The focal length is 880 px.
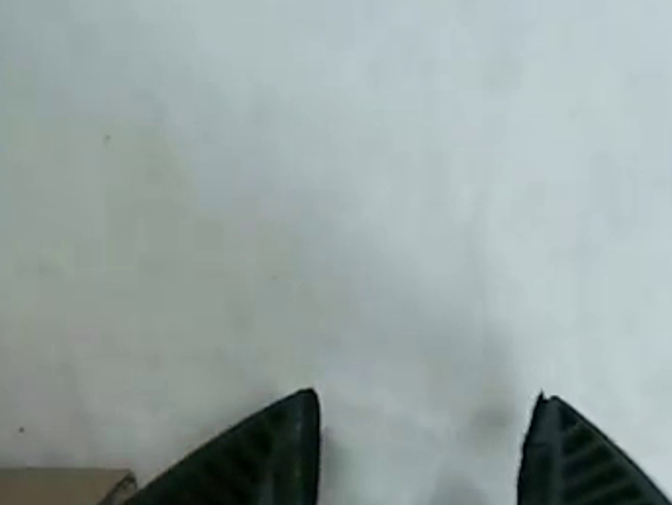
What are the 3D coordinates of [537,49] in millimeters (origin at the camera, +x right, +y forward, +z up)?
(36, 159, 36)

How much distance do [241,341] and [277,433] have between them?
0.123ft

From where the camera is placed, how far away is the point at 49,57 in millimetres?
162

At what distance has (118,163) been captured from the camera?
16.3 centimetres

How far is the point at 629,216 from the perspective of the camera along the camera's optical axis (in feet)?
0.524

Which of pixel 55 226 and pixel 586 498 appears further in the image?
pixel 55 226

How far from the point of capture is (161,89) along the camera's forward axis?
162 mm

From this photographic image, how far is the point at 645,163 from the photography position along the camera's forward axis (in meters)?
0.159

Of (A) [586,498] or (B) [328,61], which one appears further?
(B) [328,61]

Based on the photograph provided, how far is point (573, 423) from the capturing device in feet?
0.418

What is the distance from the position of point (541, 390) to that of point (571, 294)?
0.019m

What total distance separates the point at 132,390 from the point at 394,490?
5.3 cm

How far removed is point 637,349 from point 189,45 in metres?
0.098

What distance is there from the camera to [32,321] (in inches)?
6.53

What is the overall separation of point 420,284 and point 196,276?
4.1cm

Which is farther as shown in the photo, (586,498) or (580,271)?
(580,271)

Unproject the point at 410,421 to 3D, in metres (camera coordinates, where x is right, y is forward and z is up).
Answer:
(0.014, 0.164, -0.032)

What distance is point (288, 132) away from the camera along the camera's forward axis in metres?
0.162

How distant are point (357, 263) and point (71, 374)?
5.7 cm

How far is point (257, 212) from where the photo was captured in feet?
0.534

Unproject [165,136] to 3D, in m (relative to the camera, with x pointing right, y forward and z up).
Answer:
(-0.030, 0.163, 0.021)
